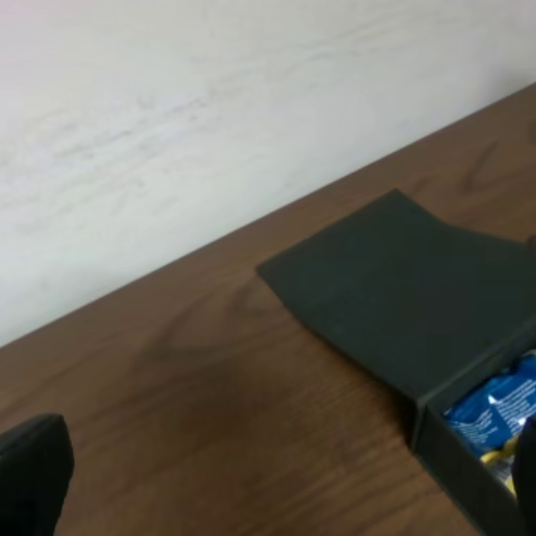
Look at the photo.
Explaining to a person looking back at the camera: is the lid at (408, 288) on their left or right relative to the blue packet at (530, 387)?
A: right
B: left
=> A
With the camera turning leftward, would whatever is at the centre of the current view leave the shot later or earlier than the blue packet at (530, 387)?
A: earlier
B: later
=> B
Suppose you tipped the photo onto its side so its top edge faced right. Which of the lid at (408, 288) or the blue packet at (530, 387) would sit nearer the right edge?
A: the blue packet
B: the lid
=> B
